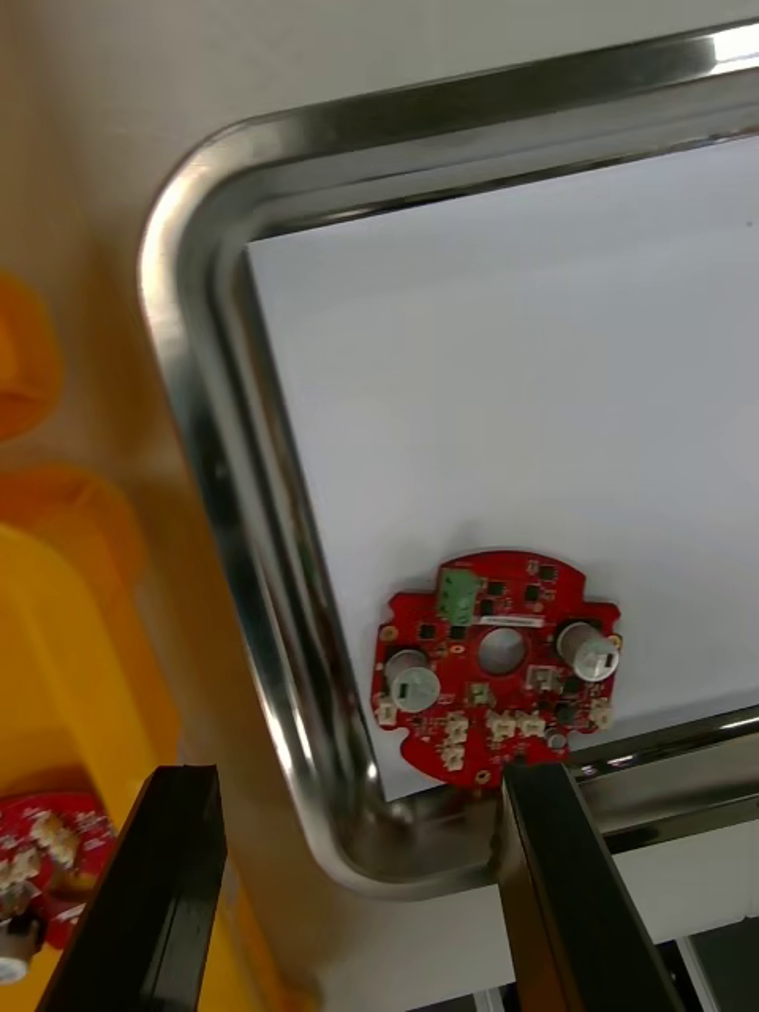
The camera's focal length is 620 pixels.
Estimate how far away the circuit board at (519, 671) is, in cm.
23.4
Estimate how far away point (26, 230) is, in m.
0.173
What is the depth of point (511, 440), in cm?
20.4
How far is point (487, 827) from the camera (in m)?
0.235
